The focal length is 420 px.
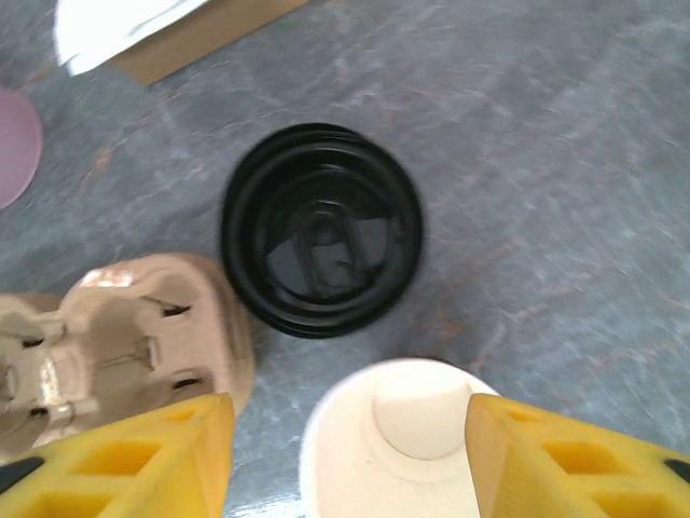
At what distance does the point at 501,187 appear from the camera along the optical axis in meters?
0.26

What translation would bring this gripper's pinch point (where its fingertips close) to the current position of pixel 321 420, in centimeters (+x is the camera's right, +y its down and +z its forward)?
(-1.1, 2.9, 7.0)

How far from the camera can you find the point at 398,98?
28.1cm

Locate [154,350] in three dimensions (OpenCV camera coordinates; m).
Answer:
(-0.124, 0.060, 0.267)

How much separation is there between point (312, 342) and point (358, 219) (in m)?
0.11

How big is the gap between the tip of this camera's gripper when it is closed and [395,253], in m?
0.09

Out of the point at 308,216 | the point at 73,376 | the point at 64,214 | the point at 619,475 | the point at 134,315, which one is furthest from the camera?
the point at 64,214

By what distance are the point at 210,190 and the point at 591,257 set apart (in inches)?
9.98

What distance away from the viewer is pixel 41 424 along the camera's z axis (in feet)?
0.86

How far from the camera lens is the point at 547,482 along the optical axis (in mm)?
58

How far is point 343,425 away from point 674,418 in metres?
0.19

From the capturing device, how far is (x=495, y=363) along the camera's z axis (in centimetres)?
25.4

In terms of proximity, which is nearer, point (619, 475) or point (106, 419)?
point (619, 475)

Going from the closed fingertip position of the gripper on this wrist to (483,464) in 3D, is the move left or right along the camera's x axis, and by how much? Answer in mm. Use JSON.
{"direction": "right", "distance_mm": 26}

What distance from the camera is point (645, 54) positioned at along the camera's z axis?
0.25 metres

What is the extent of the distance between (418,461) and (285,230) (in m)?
0.16

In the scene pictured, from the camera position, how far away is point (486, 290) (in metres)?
0.26

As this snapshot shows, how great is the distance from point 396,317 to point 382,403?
0.05m

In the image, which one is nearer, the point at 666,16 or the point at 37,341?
the point at 666,16

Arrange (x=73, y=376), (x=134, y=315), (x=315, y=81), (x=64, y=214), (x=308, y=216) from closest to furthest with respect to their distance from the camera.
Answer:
(x=308, y=216), (x=73, y=376), (x=134, y=315), (x=315, y=81), (x=64, y=214)

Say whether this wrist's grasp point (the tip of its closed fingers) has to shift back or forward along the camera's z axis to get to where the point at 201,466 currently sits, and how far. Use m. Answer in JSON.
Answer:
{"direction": "back", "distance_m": 0.019}

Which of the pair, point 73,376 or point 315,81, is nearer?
point 73,376

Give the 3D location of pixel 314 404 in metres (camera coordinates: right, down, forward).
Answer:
(-0.023, 0.097, 0.273)

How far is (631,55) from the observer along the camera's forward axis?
0.834 ft

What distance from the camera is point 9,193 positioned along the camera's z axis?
12.90 inches

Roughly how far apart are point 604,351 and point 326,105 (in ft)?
0.77

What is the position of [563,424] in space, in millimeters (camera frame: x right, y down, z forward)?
(38, 30, 74)
